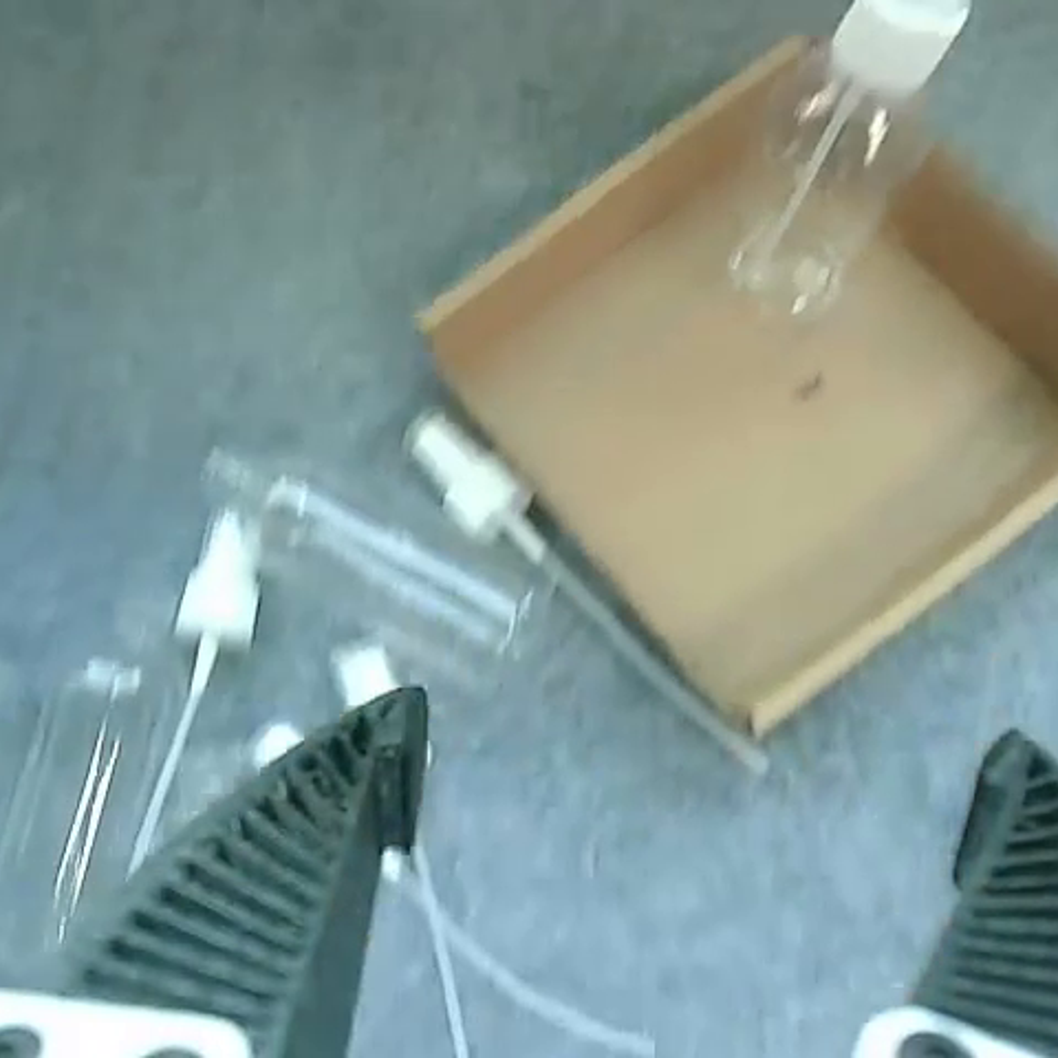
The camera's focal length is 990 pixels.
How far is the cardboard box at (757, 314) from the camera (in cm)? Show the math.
True size ≈ 15.5 cm
Opposite edges: (628, 157), (971, 574)
Apparent size = √((971 − 628)² + (574 − 157)²) = 540 px
Depth = focal length × true size ÷ apparent size = 990 × 15.5 ÷ 540 = 28.4 cm
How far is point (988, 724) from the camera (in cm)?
29.0
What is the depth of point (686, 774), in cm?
29.6
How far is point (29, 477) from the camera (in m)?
0.339
